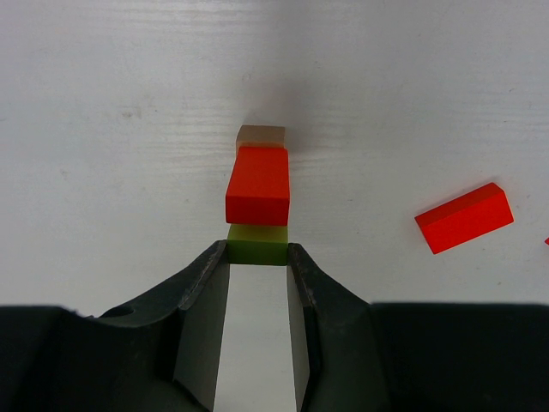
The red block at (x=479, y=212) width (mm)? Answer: 27
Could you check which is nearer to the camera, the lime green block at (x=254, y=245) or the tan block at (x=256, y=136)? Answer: lime green block
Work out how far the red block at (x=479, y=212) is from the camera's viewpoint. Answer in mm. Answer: 197
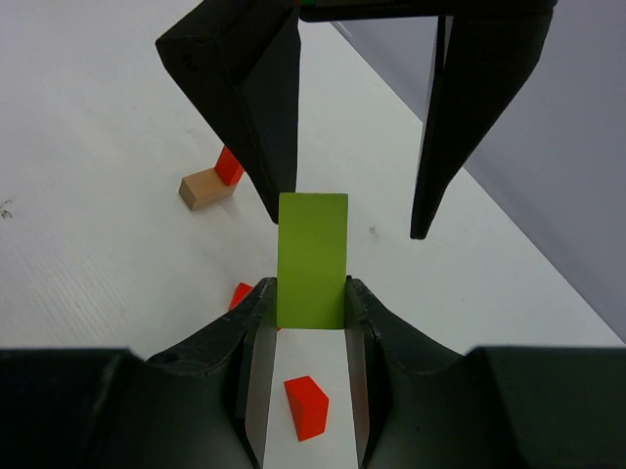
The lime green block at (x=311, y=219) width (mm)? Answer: 24
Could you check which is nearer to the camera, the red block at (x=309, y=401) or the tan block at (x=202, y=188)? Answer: red block
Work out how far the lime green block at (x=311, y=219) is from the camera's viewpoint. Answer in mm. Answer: 138
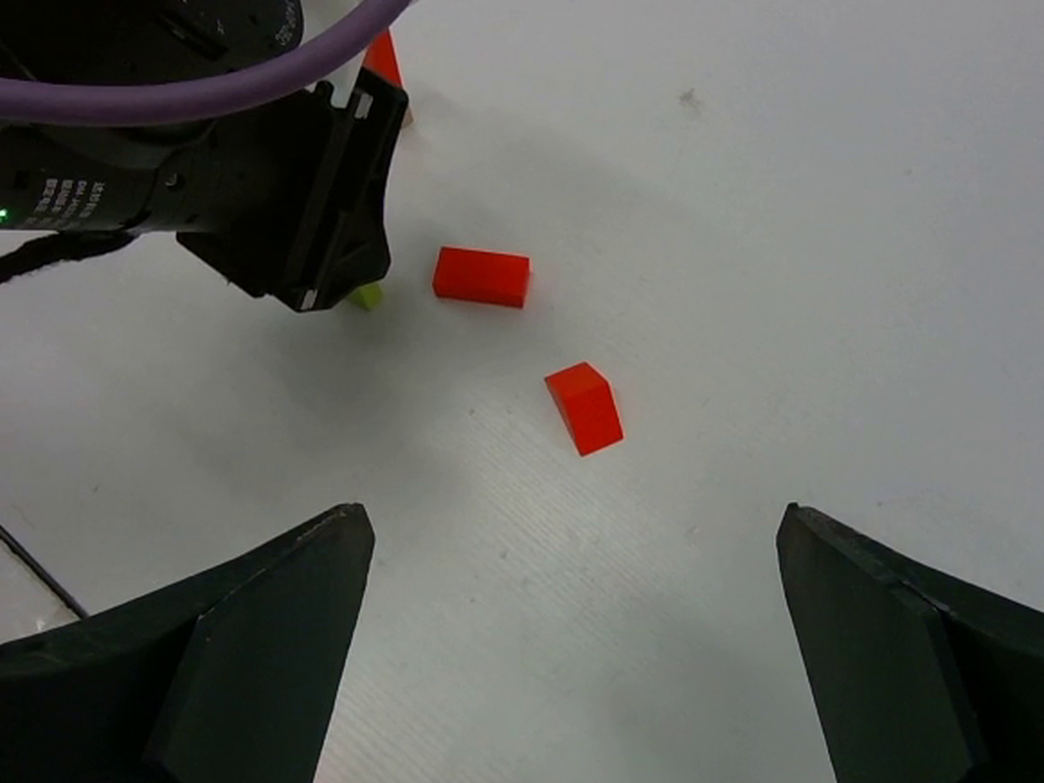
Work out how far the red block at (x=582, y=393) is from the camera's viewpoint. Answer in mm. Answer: 351
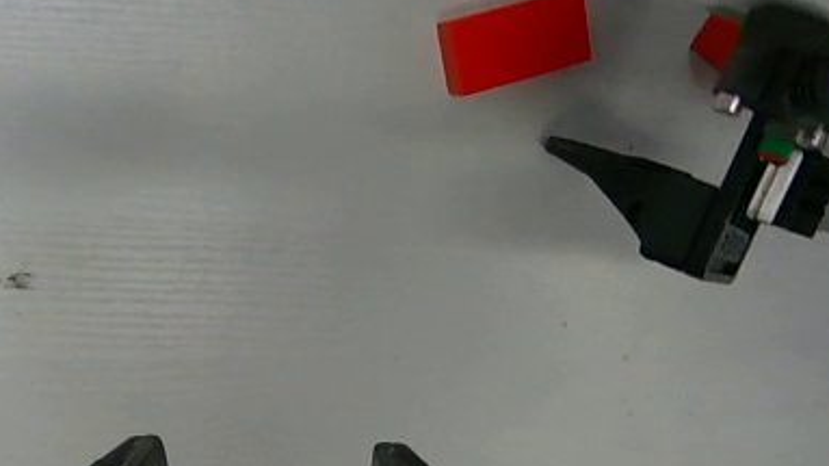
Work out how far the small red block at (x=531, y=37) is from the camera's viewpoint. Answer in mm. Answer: 296
